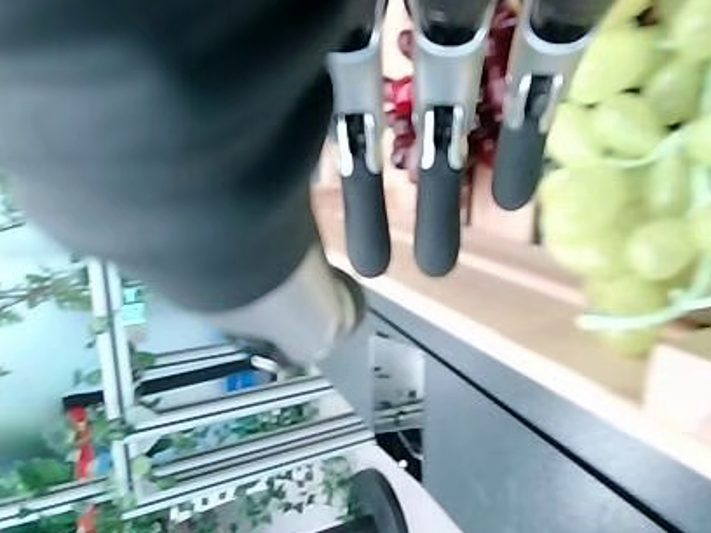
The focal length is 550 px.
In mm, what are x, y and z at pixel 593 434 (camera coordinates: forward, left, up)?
(327, -143, -101)

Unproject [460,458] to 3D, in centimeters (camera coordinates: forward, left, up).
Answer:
(44.5, -8.6, -15.8)

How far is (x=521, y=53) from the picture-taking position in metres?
0.12

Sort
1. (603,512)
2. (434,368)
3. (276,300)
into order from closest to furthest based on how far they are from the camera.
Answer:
(276,300) < (603,512) < (434,368)

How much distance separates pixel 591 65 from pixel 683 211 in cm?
7.4

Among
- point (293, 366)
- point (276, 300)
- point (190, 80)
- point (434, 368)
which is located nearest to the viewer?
point (190, 80)

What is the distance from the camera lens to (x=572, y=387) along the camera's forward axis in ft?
0.77

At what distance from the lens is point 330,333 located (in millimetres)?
121

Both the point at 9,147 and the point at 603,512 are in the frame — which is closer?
the point at 9,147

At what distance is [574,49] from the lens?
115 mm

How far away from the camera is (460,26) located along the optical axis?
116 mm

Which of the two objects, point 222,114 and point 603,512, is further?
point 603,512

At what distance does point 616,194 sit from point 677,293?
0.161 ft

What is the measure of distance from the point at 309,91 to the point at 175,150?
0.060 feet

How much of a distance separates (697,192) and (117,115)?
0.23m

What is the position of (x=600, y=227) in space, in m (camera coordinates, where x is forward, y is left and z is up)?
(0.244, -0.108, 0.017)

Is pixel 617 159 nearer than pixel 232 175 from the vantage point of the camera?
No

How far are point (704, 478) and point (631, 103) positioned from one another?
188 millimetres

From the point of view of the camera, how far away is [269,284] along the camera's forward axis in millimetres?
95

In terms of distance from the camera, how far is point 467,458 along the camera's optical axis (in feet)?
1.44

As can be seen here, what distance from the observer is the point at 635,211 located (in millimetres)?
238

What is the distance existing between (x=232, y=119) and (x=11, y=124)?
0.02 meters

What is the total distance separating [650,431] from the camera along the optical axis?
0.20 meters
